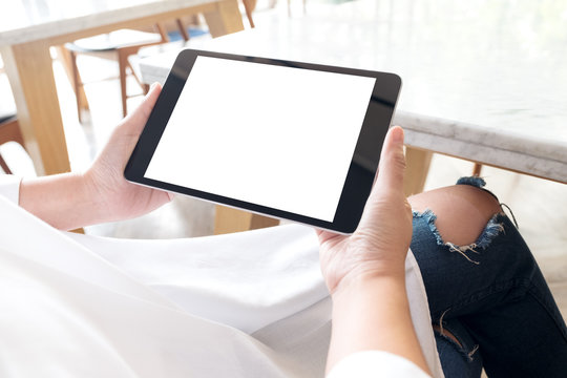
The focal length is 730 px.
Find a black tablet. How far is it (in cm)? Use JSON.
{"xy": [269, 135], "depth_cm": 61.4}
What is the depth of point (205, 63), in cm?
65.6
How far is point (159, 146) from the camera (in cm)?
63.6
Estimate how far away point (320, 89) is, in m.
0.62
